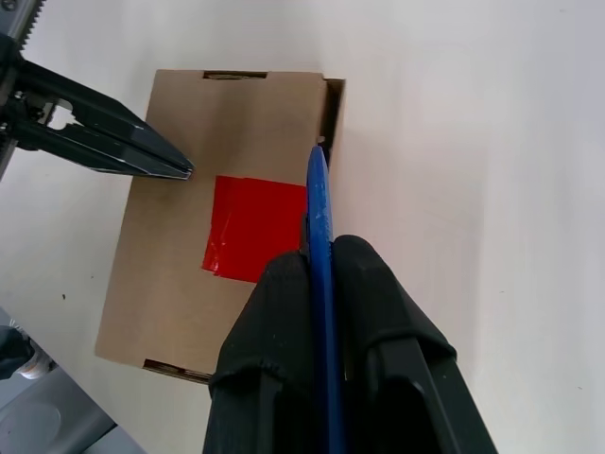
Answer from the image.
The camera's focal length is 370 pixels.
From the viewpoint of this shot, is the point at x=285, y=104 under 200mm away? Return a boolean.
true

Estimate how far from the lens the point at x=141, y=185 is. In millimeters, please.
170

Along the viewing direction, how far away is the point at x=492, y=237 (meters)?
0.202

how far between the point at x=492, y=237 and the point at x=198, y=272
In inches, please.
6.1

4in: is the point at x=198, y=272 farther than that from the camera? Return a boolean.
true

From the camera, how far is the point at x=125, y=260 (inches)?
6.6

